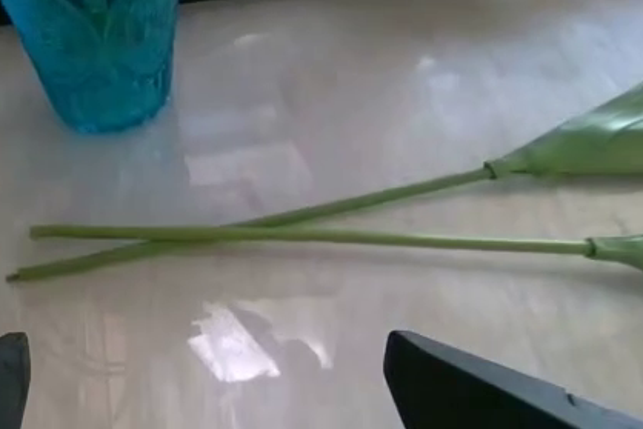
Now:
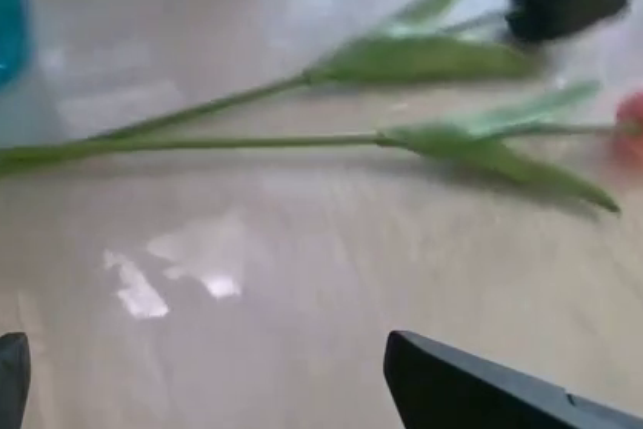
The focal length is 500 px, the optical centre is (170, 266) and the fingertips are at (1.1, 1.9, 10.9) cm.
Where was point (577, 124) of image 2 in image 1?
out of view
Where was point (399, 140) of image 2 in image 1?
[619, 253]
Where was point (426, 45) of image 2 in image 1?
out of view
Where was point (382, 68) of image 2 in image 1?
[589, 164]
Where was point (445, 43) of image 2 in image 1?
out of view
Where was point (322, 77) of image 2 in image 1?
[510, 171]
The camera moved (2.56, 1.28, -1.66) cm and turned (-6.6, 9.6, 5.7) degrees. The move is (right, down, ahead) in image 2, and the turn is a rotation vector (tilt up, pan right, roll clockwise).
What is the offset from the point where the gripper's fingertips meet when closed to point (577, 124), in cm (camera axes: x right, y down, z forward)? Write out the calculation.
Match in image 1: out of view, so can't triangulate
Depth ≈ 22.5 cm
Right of the camera ≈ 18.6 cm
Down from the camera ≈ -6.5 cm
From the fingertips = (right, down, depth) − fingertips = (18.6, -6.5, 22.5) − (1.1, 1.9, 10.9) = (17.5, -8.4, 11.6) cm
Between the fingers? no
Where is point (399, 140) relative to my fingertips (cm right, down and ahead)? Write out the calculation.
Match in image 1: (619, 253)
Lens distortion: small
With the camera's turn undone = (619, 253) rotated by (6.6, -9.6, -5.7) degrees = (485, 164)
Disparity in x = 485 − 399 = 86 px
Pixels from centre = 485 − 170 = 315 px
Depth = (focal length × move right − pixels from centre × move ahead) / disparity = (500 × 2.56 − 315 × (-1.66)) / 86 = (1280 − (-522.9)) / 86 = 1802.9 / 86 = 21.0 cm
Right of the camera = (x − centre x) × depth / focal length = (399 − 170) × 21.0 / 500 = 9.6 cm
Down from the camera = (y − centre y) × depth / focal length = (140 − 266) × 21.0 / 500 = -5.3 cm
From the fingertips = (right, down, depth) − fingertips = (9.6, -5.3, 21.0) − (1.1, 1.9, 10.9) = (8.5, -7.2, 10.1) cm
Between the fingers? no
